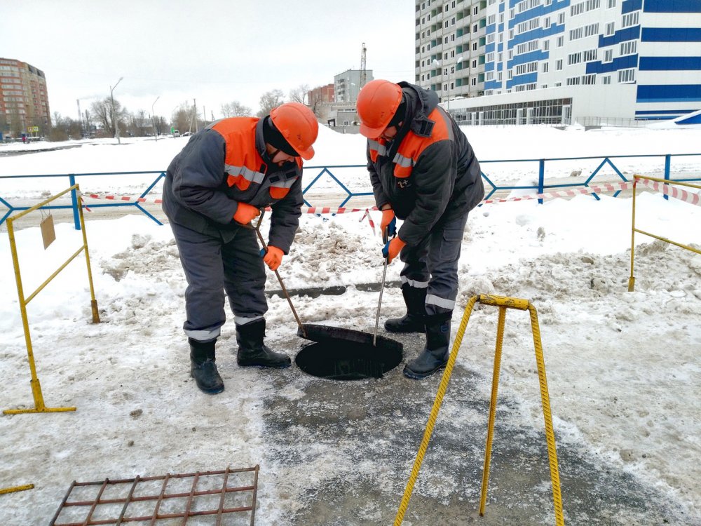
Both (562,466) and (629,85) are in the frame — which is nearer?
(562,466)

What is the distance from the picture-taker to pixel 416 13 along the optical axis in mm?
77625

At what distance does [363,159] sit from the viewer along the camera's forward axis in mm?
20406

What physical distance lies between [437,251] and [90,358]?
2.78 m

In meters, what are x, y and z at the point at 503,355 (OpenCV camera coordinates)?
(1.17, 0.70, 4.15)

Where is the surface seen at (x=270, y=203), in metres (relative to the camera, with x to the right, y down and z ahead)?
(-0.58, -0.43, 3.92)

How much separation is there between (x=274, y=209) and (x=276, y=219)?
8 centimetres

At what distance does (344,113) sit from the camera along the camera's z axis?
6262cm

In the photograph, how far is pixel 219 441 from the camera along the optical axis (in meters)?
3.14

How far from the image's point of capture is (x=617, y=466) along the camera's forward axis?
2850 mm

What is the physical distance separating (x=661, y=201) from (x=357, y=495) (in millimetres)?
8021

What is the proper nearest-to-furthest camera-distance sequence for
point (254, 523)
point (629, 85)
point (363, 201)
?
point (254, 523), point (363, 201), point (629, 85)

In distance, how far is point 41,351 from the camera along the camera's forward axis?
4.32 meters

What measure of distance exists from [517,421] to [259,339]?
1933 millimetres

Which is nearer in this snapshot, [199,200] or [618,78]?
[199,200]

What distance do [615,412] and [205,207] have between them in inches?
112

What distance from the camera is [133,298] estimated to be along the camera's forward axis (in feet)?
17.7

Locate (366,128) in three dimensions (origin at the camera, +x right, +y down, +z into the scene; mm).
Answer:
(109, -888, 3592)

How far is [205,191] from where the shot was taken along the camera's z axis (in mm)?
3430

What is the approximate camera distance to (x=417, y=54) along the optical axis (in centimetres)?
7875

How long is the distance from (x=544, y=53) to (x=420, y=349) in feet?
180

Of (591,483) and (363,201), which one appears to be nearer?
(591,483)

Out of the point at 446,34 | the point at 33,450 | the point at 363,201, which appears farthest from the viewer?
the point at 446,34
